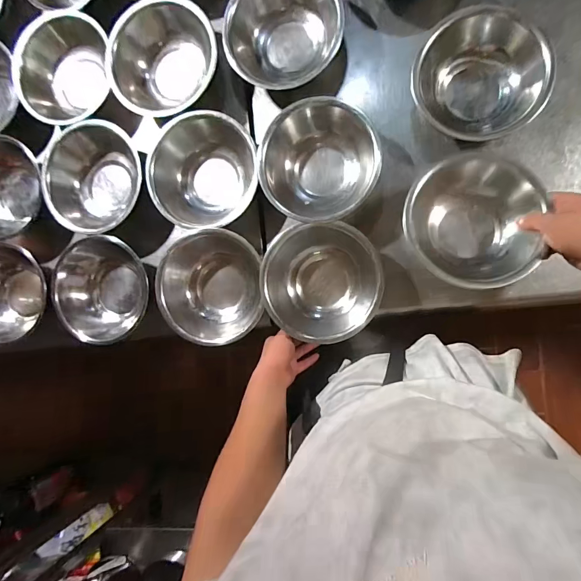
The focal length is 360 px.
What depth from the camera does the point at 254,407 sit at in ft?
1.670

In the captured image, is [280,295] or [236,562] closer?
[236,562]

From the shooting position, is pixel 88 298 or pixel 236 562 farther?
pixel 88 298

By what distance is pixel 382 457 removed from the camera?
314 mm

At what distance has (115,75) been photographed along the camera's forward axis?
699mm

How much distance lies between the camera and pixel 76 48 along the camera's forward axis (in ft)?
2.465

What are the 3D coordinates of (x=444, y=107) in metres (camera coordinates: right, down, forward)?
(0.255, -0.297, 0.594)

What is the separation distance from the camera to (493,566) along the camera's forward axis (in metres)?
0.186

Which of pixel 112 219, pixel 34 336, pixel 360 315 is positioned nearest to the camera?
pixel 360 315

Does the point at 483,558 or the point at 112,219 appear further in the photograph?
the point at 112,219

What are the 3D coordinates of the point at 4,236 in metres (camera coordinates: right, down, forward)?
(-0.576, -0.106, 0.796)

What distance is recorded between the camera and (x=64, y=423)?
1.256 meters

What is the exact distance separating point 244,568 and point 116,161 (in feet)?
2.408

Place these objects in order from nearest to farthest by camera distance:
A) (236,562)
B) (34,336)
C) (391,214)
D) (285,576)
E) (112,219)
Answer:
1. (285,576)
2. (236,562)
3. (391,214)
4. (112,219)
5. (34,336)

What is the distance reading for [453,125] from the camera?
0.597 metres

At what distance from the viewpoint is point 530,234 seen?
48.1 cm

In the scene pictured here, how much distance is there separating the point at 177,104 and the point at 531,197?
63.3 cm

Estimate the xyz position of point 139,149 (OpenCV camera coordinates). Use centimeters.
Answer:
(-26.6, -25.1, 69.3)

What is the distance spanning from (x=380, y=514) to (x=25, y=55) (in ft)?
3.039

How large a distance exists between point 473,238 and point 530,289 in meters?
0.144

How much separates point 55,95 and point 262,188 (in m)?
0.489

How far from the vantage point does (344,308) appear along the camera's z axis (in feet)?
1.930

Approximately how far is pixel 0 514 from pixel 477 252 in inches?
65.42
